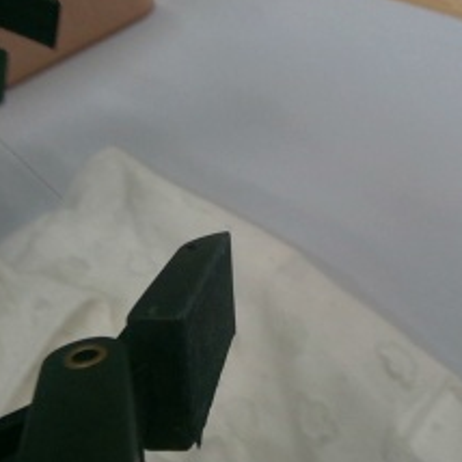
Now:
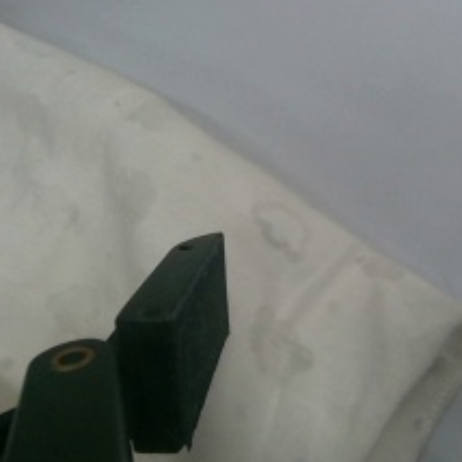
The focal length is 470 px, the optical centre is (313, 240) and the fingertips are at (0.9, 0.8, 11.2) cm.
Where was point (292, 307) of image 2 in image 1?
[409, 430]
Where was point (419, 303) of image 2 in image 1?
out of view
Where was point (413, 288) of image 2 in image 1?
out of view
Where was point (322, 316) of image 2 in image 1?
[429, 434]
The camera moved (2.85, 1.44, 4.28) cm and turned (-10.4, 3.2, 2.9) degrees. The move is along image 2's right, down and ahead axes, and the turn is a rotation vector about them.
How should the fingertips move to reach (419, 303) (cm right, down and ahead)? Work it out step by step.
Match in image 1: out of view, so can't triangulate
Depth ≈ 9.8 cm
Right of the camera = (x - centre x) × depth / focal length = (419 - 313) × 9.8 / 470 = 2.2 cm
Down from the camera = (y - centre y) × depth / focal length = (303 - 240) × 9.8 / 470 = 1.3 cm
Offset = (right, down, depth) - fingertips = (2.2, 1.3, 9.8) - (0.9, 0.8, 11.2) = (1.3, 0.5, -1.4) cm
Is that point where the fingertips would close? yes
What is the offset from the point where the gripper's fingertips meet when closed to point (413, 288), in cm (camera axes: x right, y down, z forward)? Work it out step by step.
Match in image 1: out of view, so can't triangulate
Depth ≈ 10.1 cm
Right of the camera = (x - centre x) × depth / focal length = (413 - 313) × 10.1 / 470 = 2.1 cm
Down from the camera = (y - centre y) × depth / focal length = (288 - 240) × 10.1 / 470 = 1.0 cm
Offset = (right, down, depth) - fingertips = (2.1, 1.0, 10.1) - (0.9, 0.8, 11.2) = (1.2, 0.2, -1.1) cm
Is that point where the fingertips would close? yes
